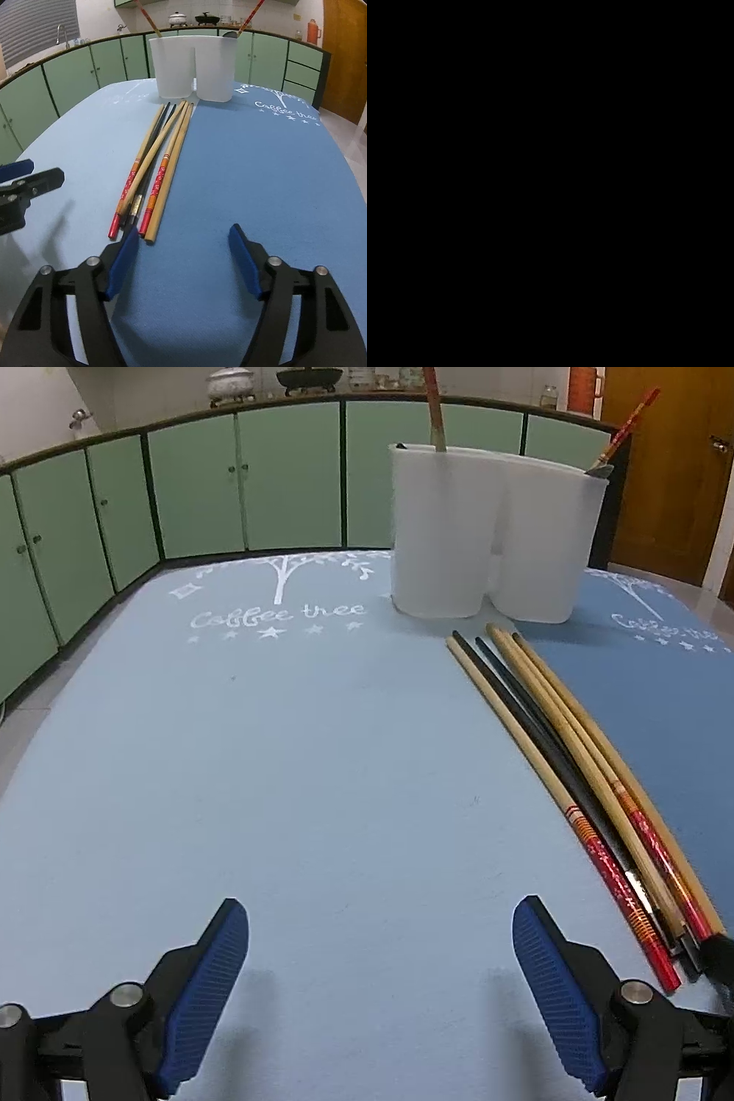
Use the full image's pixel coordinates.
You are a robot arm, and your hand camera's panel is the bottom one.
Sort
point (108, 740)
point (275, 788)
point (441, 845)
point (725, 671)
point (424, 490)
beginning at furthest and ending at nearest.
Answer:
point (725, 671), point (424, 490), point (108, 740), point (275, 788), point (441, 845)

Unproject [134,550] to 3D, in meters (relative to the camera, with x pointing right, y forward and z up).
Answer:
(-1.054, 1.749, 0.868)

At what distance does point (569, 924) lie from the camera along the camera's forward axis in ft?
0.455

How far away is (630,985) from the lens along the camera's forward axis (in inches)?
2.60

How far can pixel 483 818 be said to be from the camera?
0.583ft

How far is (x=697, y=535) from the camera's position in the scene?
6.483ft

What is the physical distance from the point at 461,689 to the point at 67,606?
5.421 ft

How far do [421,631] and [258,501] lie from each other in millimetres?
1872

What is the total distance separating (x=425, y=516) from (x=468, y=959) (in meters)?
0.253

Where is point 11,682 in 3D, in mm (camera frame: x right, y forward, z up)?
(-1154, 1126, 206)

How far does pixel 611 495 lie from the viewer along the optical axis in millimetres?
1542

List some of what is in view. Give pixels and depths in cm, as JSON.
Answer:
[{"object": "white two-part holder", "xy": [491, 534], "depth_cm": 27.9}, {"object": "light blue mat", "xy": [271, 798], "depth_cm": 18.6}]

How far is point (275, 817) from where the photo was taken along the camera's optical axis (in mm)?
179

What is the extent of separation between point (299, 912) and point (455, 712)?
132 millimetres

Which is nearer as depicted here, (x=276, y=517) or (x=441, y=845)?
(x=441, y=845)

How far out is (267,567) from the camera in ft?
1.312

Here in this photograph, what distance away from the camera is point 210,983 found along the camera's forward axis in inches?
3.23

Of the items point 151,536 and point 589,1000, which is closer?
point 589,1000
